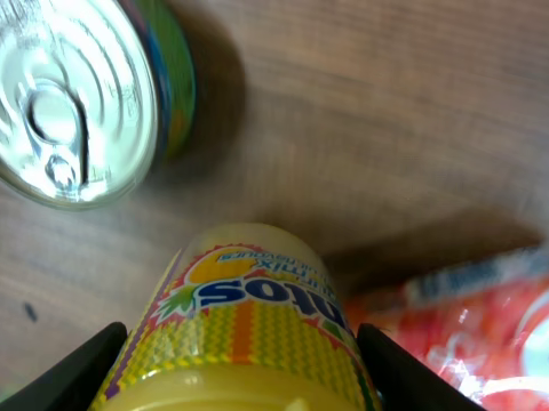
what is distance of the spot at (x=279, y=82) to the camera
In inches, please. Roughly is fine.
5 in

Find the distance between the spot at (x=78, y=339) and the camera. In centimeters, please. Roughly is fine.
20 cm

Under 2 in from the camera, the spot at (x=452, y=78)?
no

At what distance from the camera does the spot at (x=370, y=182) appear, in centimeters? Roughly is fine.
13 cm

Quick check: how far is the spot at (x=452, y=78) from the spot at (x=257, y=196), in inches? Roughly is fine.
3 in

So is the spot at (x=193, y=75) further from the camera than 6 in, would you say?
no

